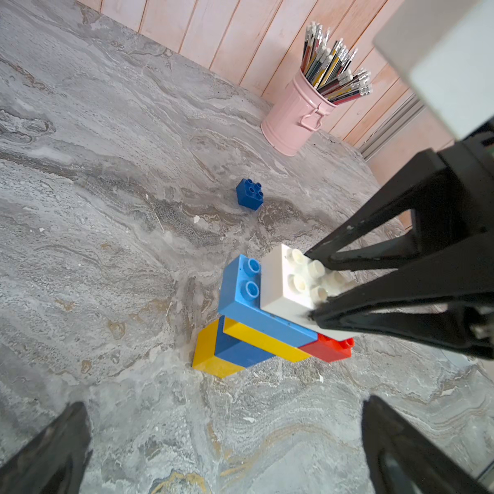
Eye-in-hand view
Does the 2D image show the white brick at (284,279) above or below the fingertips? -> above
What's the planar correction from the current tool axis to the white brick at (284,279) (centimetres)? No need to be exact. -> 3 centimeters to the right, 2 centimeters up
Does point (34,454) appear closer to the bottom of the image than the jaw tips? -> yes
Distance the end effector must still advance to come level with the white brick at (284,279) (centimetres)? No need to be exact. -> approx. 5 centimeters
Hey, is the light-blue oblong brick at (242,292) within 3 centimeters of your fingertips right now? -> no
